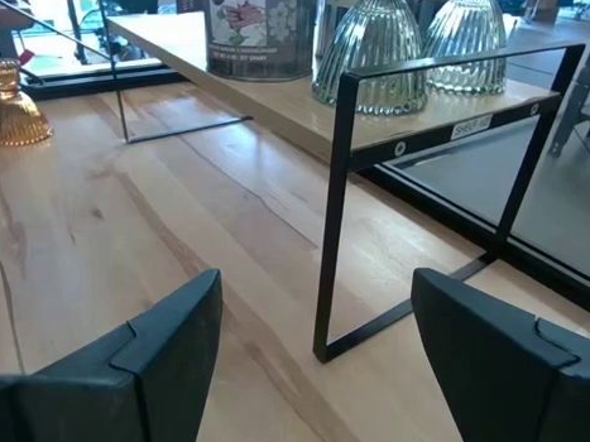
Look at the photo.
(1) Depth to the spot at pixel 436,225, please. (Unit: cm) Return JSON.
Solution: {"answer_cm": 40.2}
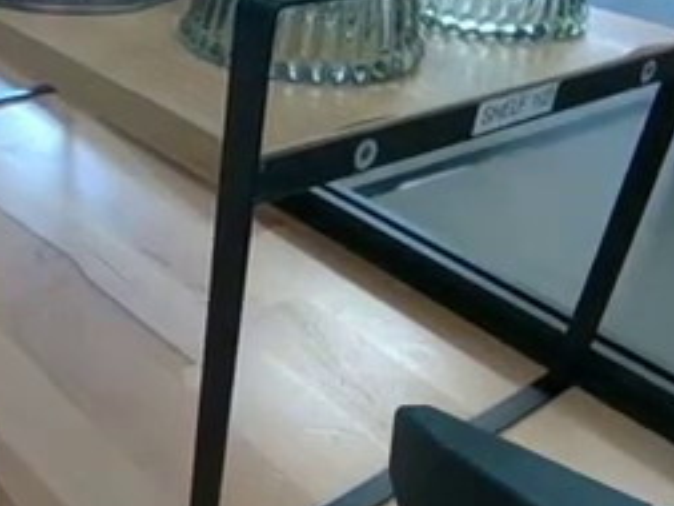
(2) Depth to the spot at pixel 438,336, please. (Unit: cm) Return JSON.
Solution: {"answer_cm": 40.6}
